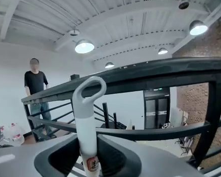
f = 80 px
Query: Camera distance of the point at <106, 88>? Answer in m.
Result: 0.246 m
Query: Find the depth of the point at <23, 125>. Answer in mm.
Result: 963 mm
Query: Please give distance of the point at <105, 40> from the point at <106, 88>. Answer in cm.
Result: 385.2 cm
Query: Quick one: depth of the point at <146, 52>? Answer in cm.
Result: 498.8 cm
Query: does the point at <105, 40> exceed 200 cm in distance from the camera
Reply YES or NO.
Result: YES
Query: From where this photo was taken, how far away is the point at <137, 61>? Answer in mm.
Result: 5191 mm
